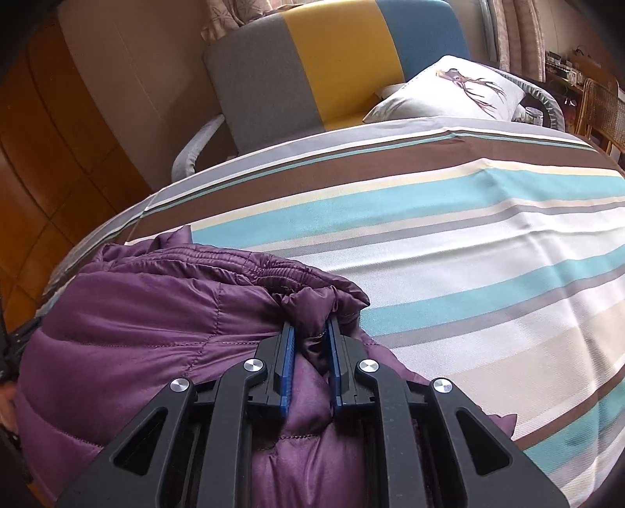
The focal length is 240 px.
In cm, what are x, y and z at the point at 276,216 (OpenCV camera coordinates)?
(-3.2, -3.9, 20.5)

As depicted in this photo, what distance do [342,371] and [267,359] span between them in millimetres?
28

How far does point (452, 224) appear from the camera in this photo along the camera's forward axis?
151 mm

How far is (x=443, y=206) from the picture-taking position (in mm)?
163

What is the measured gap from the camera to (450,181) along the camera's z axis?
6.97 inches

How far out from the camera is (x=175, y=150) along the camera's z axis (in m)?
1.228

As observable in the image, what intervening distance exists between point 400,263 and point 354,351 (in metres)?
0.078

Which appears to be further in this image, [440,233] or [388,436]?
[440,233]

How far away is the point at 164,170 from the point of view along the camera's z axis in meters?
1.328

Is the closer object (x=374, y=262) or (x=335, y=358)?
(x=335, y=358)

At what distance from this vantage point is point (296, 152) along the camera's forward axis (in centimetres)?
27.5

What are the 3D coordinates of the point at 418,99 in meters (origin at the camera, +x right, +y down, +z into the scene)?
(0.255, -0.394, 0.439)

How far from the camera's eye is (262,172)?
26.4cm

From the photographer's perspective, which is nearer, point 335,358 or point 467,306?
point 335,358

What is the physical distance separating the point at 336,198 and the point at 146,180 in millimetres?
1805

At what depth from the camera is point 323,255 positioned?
6.45 inches

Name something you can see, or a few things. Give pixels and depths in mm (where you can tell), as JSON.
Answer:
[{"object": "white pillow", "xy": [449, 90], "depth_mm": 414}, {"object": "jacket", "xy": [149, 313]}]

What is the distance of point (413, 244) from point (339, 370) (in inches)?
4.19
